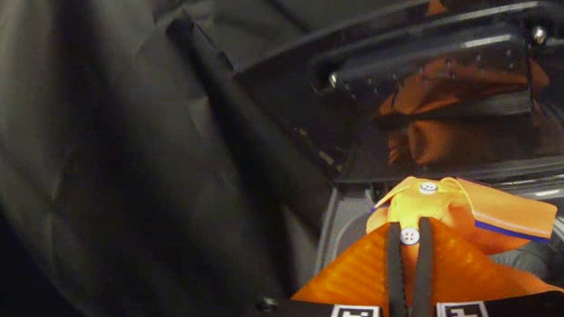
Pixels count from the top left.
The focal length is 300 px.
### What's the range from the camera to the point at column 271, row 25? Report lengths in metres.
0.653 m

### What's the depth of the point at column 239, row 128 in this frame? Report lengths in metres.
0.798 m

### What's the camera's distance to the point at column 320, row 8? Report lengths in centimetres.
56.6 cm

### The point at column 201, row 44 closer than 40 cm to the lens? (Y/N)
N

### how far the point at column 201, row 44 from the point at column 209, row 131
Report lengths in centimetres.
23.5 cm

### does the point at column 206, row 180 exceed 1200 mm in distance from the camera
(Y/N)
N

